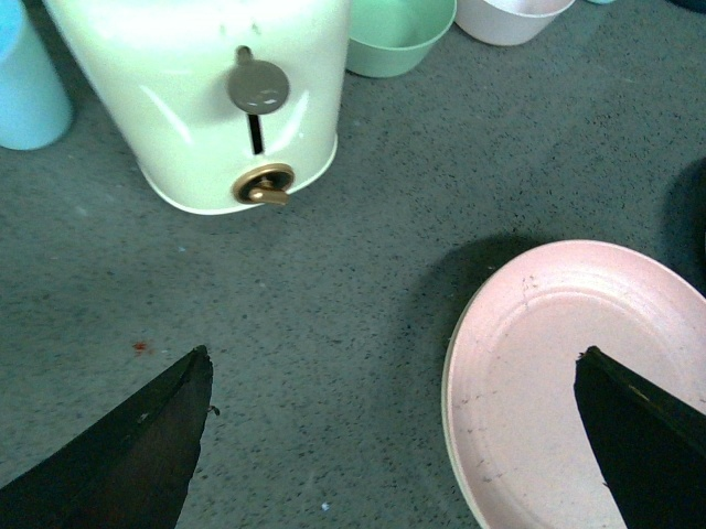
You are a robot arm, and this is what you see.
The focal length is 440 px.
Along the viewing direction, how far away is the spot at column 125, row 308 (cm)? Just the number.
28.6
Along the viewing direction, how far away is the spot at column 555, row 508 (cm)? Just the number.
27.3
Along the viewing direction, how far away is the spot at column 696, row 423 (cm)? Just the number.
7.3
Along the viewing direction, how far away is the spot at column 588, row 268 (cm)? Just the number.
31.4
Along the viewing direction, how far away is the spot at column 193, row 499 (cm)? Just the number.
25.5
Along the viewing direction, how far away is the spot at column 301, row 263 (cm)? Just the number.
31.2
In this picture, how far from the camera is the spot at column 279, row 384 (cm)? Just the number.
28.3
